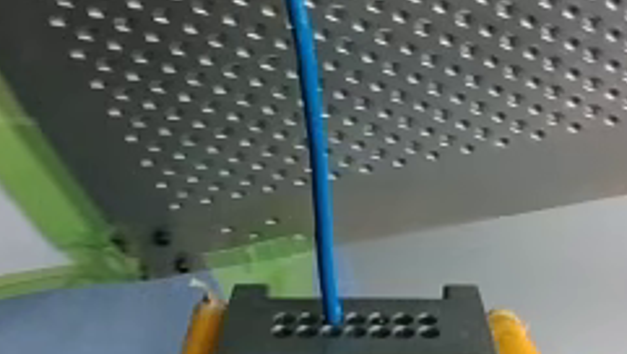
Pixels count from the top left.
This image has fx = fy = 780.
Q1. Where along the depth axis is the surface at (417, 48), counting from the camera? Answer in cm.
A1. about 39.6cm

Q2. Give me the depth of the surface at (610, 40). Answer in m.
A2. about 0.393m

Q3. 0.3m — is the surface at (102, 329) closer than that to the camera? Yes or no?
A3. no

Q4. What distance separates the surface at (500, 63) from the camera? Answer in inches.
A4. about 15.8in

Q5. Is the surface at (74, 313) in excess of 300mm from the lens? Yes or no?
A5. yes

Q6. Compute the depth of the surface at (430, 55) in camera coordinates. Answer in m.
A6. about 0.407m

